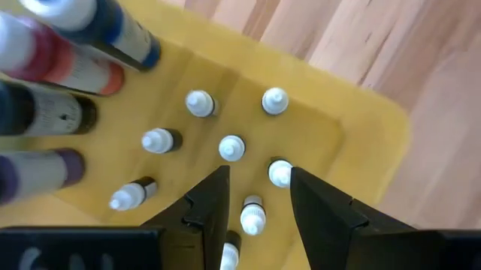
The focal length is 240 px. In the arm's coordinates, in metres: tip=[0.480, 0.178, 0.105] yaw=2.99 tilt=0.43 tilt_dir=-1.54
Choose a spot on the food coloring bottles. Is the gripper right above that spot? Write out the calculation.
Food coloring bottles: at (231, 147)
Spot straight below the gripper: (264, 168)
Gap right in the picture: about -0.022 m
Gap up in the picture: about 0.016 m
Picture right, in the arm's axes = (cos(yaw), sin(yaw)) = (cos(2.99), sin(2.99)) = (-0.989, 0.151)
Picture up, in the arm's axes = (-sin(yaw), cos(yaw)) = (-0.151, -0.989)
Move = gap right * picture right + gap up * picture up = -0.022 * (-0.989, 0.151) + 0.016 * (-0.151, -0.989) = (0.019, -0.019) m
Target = tip + move = (0.480, 0.178) + (0.019, -0.019) = (0.499, 0.159) m
Length of the move = sqrt(0.019^2 + (-0.019)^2) = 0.027 m
Lined up (within 0.02 m)? 0.027 >= 0.02, so no
